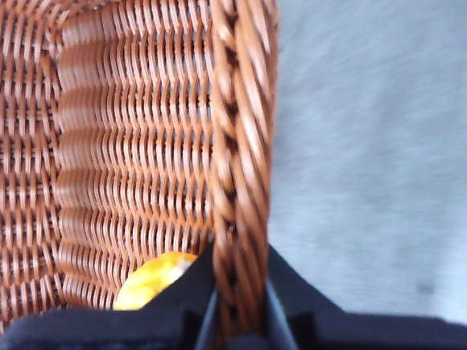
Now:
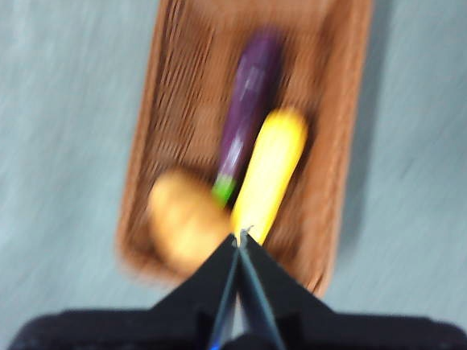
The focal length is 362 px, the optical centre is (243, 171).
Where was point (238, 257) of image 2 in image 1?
on the gripper
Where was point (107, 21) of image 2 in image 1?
out of view
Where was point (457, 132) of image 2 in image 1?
out of view
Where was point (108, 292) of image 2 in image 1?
hidden
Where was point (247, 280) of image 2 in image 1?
on the gripper
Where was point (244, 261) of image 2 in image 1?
on the gripper
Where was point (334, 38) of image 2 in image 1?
out of view
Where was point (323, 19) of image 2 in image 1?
out of view
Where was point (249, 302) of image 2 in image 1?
on the gripper
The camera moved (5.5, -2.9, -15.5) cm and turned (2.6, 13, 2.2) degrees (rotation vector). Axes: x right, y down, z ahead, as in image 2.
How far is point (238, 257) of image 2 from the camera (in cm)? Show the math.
Same point in image 1: it moves with the camera, so can't triangulate
Depth by eye ≈ 10.8 cm
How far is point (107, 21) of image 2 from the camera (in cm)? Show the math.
Same point in image 1: out of view, so can't triangulate
Depth by eye ≈ 43.5 cm
